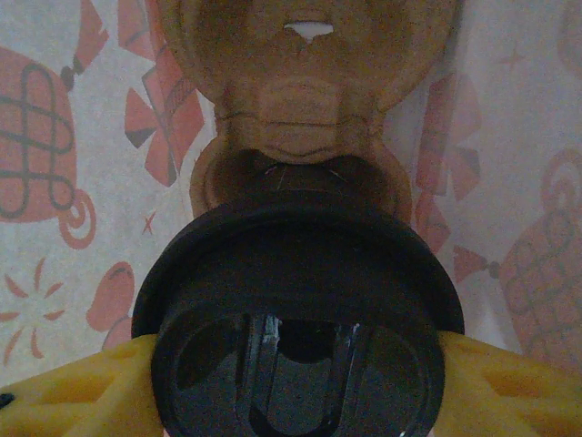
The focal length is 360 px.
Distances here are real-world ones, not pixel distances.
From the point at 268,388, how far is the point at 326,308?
0.088 feet

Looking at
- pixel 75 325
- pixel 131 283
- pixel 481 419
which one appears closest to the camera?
pixel 481 419

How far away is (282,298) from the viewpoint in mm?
65

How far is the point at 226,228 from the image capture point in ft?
0.26

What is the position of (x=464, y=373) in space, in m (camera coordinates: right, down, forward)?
(0.035, 0.031, 0.071)

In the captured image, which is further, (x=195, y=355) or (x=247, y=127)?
(x=247, y=127)

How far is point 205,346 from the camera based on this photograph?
7.4 centimetres

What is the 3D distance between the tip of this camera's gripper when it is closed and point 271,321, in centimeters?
2.5

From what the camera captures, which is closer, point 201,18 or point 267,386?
point 267,386

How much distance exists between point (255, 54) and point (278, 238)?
9.5 centimetres

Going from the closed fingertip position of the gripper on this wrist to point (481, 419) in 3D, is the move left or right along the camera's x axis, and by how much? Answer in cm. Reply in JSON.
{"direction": "right", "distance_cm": 3.4}

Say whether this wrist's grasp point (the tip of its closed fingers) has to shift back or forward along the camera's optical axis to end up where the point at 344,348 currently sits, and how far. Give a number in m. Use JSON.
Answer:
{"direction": "back", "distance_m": 0.019}

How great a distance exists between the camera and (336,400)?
0.08m

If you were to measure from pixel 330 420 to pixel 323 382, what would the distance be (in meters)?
0.01

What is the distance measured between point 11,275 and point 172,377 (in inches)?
1.66

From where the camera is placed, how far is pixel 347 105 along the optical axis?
0.435ft

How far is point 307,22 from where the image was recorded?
0.14 meters

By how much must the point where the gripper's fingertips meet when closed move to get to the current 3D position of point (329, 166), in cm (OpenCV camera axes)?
(1.4, -5.6, 4.8)

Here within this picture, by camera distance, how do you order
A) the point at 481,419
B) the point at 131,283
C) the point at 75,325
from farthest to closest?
the point at 131,283
the point at 75,325
the point at 481,419

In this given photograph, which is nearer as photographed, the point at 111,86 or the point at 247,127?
the point at 111,86

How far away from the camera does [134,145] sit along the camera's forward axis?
0.391 feet

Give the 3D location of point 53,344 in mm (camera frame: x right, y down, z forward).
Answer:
(-61, 32, 90)

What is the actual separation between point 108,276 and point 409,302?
90 mm

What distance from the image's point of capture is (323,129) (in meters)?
0.13

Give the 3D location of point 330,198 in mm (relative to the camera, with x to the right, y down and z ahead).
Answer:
(9, -5, 81)

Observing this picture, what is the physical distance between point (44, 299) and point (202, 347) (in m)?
0.04

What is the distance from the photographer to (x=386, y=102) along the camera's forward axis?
5.22 inches
